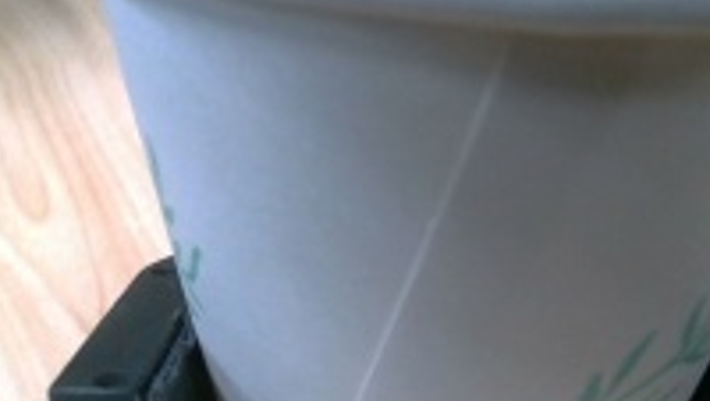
<question>Of the two, pixel <175, 349> and pixel <197, 40>, which one is farther back?</question>
<answer>pixel <175, 349></answer>
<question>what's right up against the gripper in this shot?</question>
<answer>a white paper cup</answer>
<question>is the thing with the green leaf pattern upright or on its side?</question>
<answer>upright</answer>
<question>From the camera's viewpoint, is the lowest paper cup located at <477, 264> closer in than pixel <76, 275>?</question>
<answer>yes</answer>
<question>I want to know how far pixel <630, 275> is from the camera. Report lengths in inches.</question>
<answer>2.0 inches</answer>
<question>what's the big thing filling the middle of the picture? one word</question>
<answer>cup</answer>
